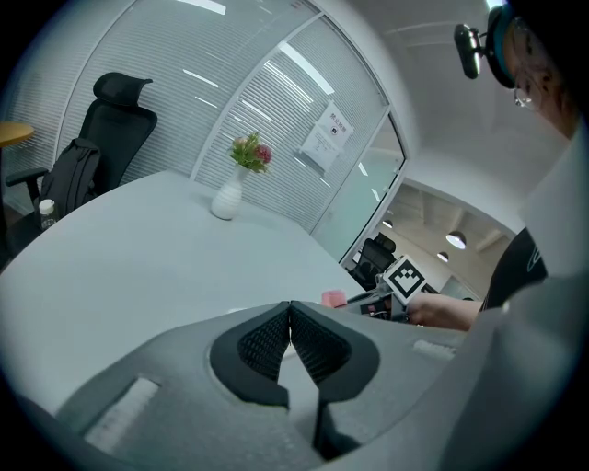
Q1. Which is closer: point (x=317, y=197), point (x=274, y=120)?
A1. Point (x=274, y=120) is closer to the camera.

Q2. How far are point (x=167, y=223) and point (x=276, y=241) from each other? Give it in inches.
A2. Roughly 15.6 inches.

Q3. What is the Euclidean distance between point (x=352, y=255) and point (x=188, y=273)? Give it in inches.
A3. Close to 85.3 inches.

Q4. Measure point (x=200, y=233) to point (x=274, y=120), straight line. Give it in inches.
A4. My estimate is 34.0 inches.

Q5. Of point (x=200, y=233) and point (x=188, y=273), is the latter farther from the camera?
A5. no

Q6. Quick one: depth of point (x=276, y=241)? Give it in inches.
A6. The camera is 23.0 inches from point (x=276, y=241).

